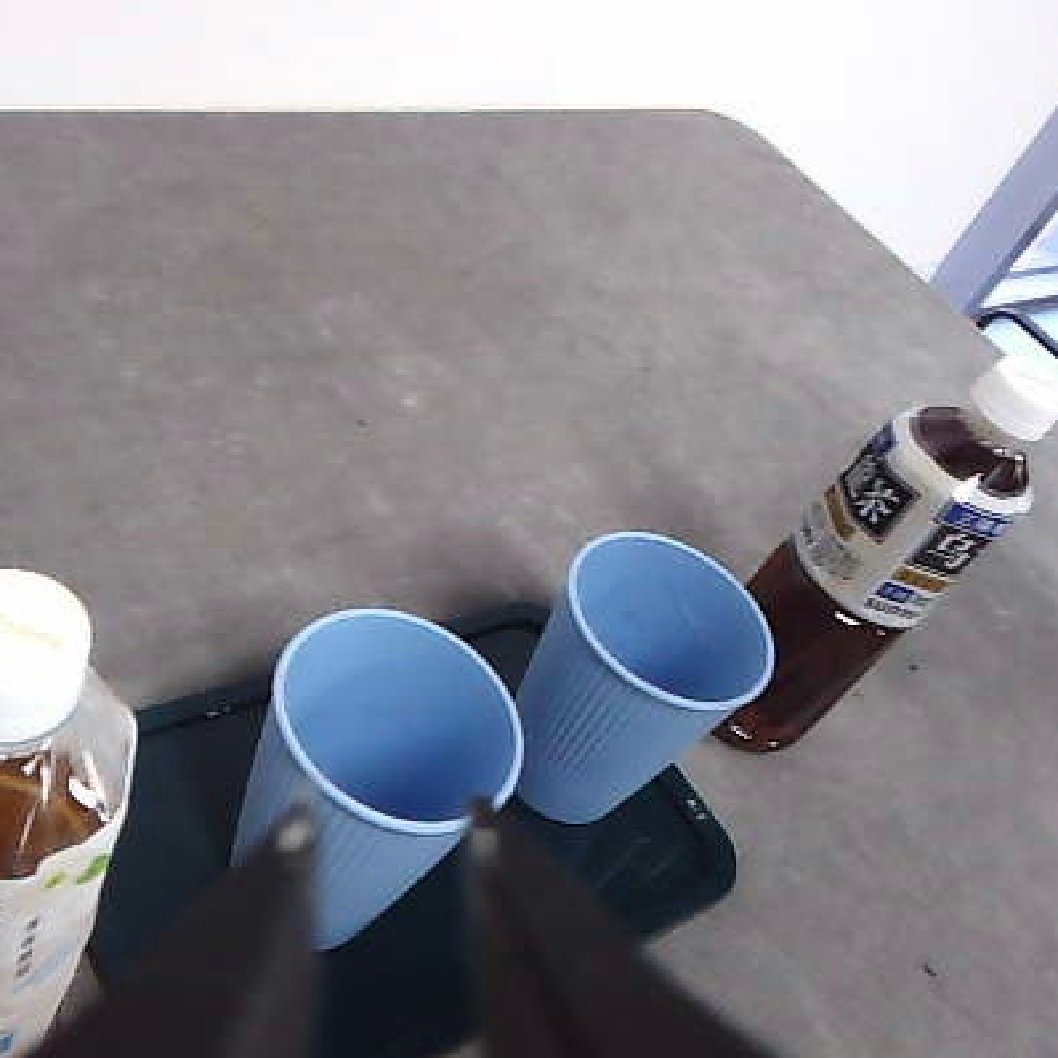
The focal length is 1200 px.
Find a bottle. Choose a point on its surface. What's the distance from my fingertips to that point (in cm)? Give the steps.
Where the fingertips would meet: at (404, 840), depth ≈ 12.3 cm
Bottle: at (939, 482), depth ≈ 44.4 cm
Forward = object depth - fingertip depth = 44.4 - 12.3 = 32.1 cm
Right of the fingertips ≈ 19.8 cm
Down from the fingertips ≈ -5.4 cm
Total distance = √(forward² + right² + down²) = √(32.1² + 19.8² + (-5.4)²) = 38.1 cm
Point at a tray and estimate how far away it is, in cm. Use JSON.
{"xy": [660, 859], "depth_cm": 50.9}
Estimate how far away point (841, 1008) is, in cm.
49.5
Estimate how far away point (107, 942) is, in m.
0.41
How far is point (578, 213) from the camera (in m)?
0.88
